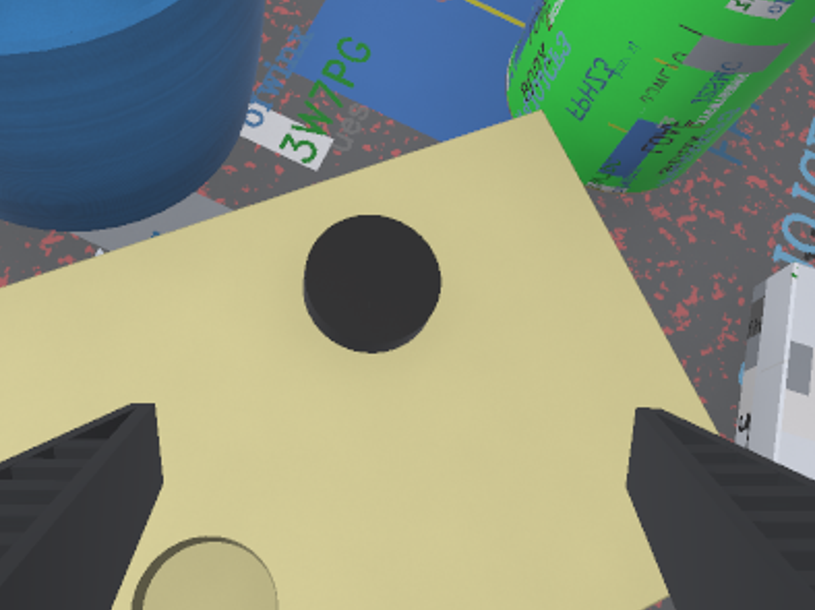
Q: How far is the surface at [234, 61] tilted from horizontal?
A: ~88°
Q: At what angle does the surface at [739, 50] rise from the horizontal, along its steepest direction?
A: ~90°
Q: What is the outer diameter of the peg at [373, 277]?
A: ~3.3 centimeters
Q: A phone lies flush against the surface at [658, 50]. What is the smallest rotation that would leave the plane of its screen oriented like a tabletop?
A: ~90°
